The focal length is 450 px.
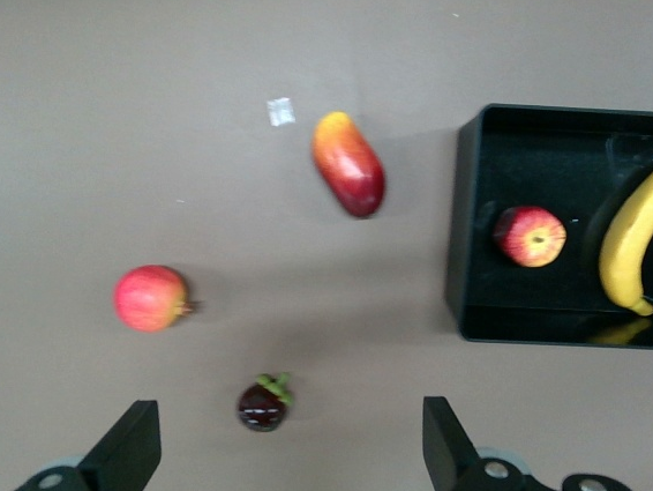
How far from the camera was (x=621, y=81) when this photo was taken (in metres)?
0.517

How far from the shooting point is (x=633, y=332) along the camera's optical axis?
50.0 centimetres

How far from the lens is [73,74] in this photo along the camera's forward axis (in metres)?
0.516

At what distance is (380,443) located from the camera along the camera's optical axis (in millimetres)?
597

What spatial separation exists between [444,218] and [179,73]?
35.9 cm

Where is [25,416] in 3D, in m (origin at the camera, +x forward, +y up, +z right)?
(0.593, -0.229, -0.403)

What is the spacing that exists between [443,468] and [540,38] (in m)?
0.532

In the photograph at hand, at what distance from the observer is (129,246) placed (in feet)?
1.809

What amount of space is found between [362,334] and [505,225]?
0.711 feet

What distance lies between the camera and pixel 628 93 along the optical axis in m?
0.519

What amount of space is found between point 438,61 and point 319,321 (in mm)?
343

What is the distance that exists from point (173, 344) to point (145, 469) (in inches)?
18.10

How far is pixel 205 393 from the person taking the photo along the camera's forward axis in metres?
0.586

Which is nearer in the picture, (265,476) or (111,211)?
(111,211)

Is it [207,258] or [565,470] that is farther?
[565,470]

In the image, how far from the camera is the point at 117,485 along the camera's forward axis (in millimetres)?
119

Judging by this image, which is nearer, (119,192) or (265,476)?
(119,192)

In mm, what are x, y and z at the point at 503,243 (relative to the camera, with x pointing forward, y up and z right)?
(501, 3, 198)

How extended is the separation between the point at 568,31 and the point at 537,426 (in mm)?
491

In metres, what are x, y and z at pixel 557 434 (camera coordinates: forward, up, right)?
(0.594, -0.251, 0.306)

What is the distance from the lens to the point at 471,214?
445 mm
